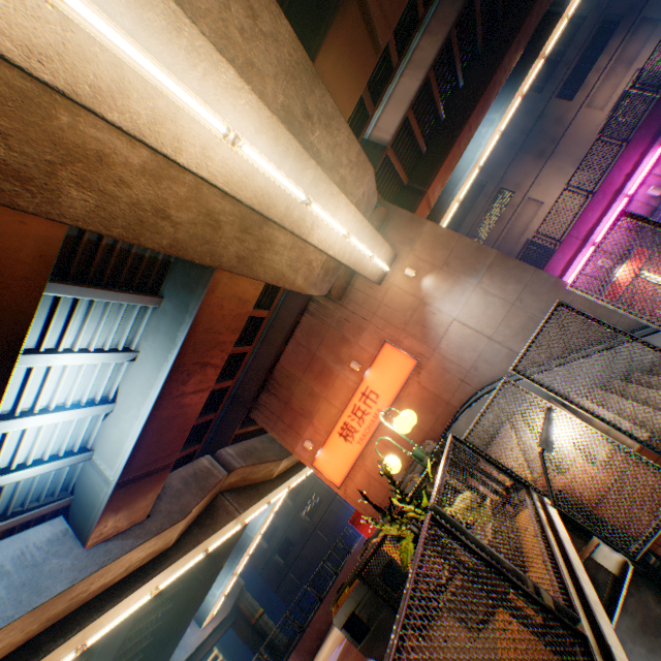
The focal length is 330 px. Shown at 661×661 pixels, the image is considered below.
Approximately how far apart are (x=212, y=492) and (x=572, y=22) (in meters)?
52.0

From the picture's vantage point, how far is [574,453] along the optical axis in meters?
4.65

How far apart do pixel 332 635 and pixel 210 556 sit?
11369 millimetres

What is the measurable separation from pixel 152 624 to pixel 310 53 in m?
33.2

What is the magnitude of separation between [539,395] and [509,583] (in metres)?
7.10

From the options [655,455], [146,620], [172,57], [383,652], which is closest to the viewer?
[172,57]

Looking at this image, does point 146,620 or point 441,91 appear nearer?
point 441,91

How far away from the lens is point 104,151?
441 cm

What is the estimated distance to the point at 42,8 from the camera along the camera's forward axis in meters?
2.96

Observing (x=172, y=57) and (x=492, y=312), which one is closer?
(x=172, y=57)

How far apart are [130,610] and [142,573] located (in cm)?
109

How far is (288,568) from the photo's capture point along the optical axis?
43375 millimetres

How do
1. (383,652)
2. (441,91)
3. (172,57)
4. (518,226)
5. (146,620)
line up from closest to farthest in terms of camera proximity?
1. (172,57)
2. (383,652)
3. (441,91)
4. (146,620)
5. (518,226)

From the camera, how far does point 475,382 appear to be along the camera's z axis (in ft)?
42.1

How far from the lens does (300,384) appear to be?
15.9 meters

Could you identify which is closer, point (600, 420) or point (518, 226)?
point (600, 420)

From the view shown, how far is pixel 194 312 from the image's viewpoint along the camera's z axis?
8562 mm

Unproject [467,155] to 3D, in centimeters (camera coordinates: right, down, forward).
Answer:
(898, -1149, 2169)

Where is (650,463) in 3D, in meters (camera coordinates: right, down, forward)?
(3.99, 1.66, 4.13)

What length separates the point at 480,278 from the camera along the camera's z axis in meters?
12.9

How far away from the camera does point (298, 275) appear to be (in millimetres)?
9914

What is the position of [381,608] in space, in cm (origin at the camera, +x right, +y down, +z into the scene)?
(96, 520, 618)

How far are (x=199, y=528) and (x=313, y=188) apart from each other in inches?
564
